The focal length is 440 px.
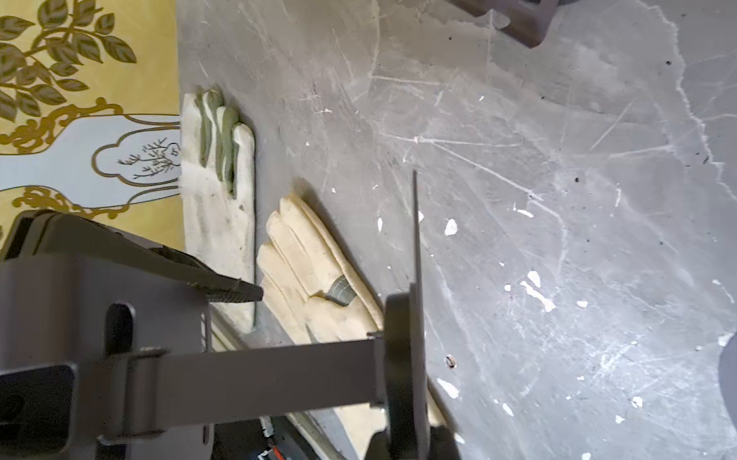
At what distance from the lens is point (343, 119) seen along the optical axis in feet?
1.179

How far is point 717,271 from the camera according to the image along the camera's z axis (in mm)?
193

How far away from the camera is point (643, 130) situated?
0.666 ft

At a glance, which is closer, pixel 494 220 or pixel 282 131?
pixel 494 220

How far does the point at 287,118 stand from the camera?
0.416 meters

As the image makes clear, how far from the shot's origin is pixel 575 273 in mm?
244

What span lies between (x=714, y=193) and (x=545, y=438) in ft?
0.578

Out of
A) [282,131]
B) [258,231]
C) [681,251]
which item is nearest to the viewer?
[681,251]

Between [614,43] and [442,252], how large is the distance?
0.537 ft

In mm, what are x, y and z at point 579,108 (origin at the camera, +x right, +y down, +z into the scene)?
(113, -61, 223)

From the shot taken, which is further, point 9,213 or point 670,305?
point 9,213

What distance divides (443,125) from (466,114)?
0.063 feet

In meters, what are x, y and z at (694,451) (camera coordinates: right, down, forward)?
(0.168, 0.106, 0.218)

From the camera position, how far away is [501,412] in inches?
11.99

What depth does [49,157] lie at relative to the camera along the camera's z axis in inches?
24.00

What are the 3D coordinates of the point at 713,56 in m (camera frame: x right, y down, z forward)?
(0.151, -0.071, 0.176)

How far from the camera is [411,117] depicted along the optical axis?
0.307 meters

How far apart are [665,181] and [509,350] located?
139 millimetres

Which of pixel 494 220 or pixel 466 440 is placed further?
pixel 466 440

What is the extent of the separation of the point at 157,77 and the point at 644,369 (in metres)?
0.648

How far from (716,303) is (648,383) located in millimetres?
56

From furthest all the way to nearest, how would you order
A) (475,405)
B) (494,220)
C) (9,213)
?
(9,213), (475,405), (494,220)

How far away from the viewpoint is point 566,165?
23.4 cm
